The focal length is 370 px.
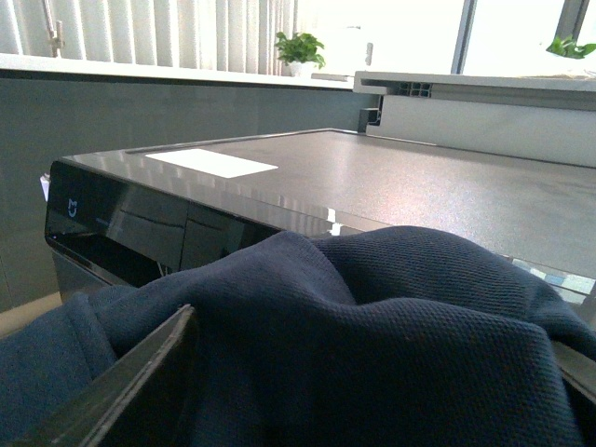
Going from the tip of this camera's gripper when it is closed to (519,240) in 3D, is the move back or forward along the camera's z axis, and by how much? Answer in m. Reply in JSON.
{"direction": "forward", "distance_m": 0.135}

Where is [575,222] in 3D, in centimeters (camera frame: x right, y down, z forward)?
(21.3, -0.5, 28.3)

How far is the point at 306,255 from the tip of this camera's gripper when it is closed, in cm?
1.6

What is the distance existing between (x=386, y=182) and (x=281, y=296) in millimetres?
297

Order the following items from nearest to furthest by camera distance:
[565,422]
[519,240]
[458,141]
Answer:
1. [565,422]
2. [519,240]
3. [458,141]

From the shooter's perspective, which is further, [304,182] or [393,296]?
[304,182]

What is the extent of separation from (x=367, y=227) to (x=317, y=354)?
0.525 feet

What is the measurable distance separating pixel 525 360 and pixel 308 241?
0.208 ft

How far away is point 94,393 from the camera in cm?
6.5

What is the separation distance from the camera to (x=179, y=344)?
0.083 m

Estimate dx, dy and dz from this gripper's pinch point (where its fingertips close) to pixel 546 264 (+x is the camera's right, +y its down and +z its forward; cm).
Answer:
(12.8, -0.2, 10.1)

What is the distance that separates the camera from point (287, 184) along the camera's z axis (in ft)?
1.094

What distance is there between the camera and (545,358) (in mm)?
64

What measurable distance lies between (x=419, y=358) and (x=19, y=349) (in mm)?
111

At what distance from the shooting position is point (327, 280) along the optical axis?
100 millimetres

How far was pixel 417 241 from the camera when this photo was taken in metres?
0.101

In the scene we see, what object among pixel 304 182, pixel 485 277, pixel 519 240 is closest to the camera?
pixel 485 277

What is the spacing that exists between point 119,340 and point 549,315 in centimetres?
10.6

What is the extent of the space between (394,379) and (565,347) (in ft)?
0.122

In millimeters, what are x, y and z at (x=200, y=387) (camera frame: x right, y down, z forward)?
(-25, 40, 93)

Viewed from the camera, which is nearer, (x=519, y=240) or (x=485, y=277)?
(x=485, y=277)

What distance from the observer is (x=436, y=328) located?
6.8 centimetres

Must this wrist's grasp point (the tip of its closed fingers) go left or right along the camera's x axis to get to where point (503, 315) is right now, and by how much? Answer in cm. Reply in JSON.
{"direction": "right", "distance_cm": 3.7}

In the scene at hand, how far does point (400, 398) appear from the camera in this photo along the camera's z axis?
2.79 inches

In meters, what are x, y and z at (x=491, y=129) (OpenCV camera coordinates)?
(0.327, -0.166, 0.624)

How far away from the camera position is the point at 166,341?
81 mm
